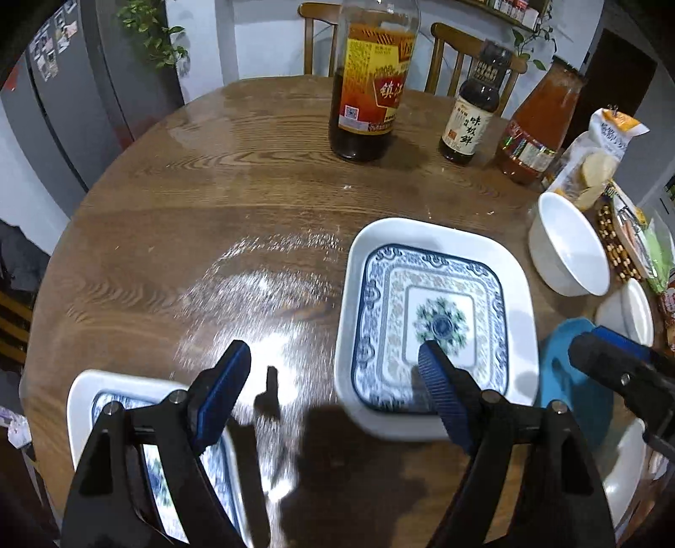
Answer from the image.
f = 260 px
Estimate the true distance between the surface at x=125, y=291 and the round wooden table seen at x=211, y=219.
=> 96 millimeters
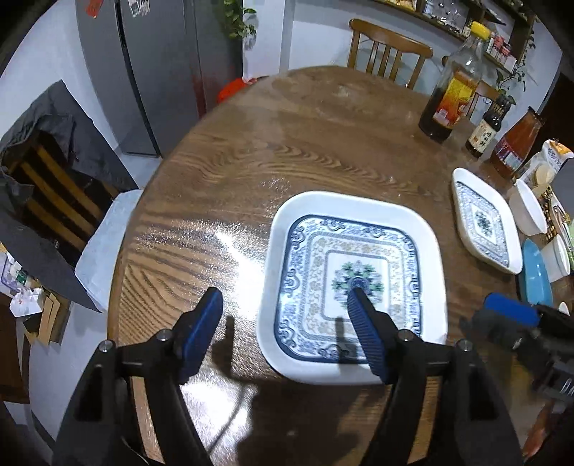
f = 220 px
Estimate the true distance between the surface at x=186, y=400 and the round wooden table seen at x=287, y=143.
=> 270 millimeters
